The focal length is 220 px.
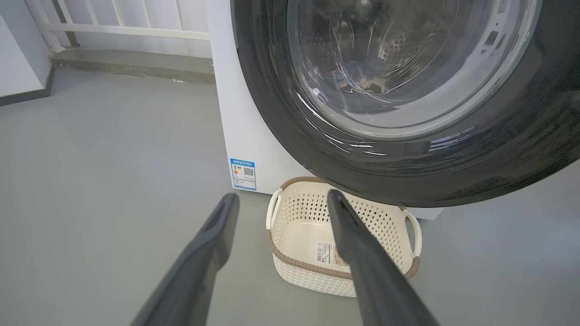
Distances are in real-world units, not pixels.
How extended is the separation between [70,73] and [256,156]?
4.765 ft

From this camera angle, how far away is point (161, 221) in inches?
22.15

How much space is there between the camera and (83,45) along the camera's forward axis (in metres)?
1.266

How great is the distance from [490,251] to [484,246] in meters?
0.016

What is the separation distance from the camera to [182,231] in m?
0.546

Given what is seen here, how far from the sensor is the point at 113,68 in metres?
1.154

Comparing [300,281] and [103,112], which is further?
[103,112]

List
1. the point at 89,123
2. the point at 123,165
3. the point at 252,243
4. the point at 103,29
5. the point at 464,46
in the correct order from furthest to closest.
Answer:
the point at 103,29
the point at 89,123
the point at 123,165
the point at 252,243
the point at 464,46

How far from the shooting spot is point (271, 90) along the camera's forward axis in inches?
15.65

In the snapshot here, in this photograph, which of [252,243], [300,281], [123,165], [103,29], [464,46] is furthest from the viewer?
[103,29]

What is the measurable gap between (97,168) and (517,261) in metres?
1.222

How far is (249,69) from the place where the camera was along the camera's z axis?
0.378 metres

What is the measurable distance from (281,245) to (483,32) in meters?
0.551

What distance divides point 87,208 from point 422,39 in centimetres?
87.0

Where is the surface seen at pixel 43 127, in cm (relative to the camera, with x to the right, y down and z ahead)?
(-99.0, -12.3, 84.0)

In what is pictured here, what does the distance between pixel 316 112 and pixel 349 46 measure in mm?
134

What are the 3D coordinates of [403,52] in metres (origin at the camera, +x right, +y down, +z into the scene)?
(0.203, -0.188, 0.385)

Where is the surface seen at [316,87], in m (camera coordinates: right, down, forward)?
(0.052, -0.137, 0.427)

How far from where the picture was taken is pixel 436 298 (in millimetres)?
454

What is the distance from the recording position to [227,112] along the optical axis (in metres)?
0.473

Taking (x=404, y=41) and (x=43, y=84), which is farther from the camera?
(x=43, y=84)

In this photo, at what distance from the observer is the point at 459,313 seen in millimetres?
432
